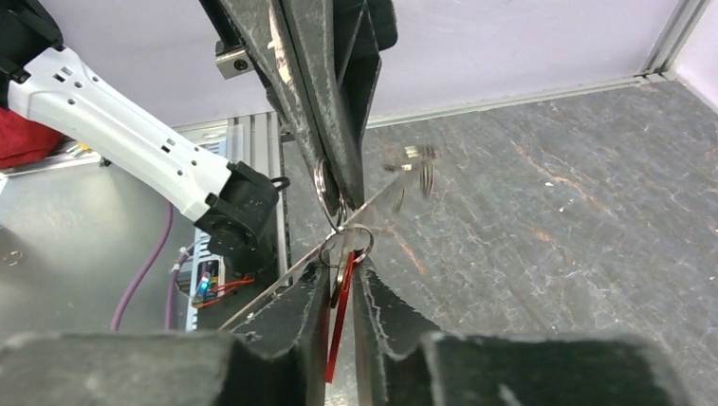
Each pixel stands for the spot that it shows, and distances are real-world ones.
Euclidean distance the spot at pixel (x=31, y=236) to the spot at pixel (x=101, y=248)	12.1 centimeters
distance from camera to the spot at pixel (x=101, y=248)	56.7 centimeters
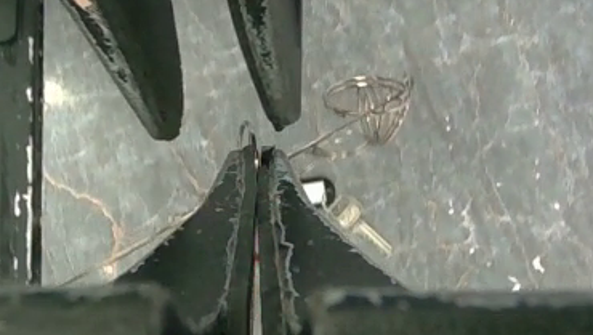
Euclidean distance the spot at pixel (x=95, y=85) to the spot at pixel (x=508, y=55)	31.0 centimeters
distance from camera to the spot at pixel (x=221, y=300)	7.5 centimeters
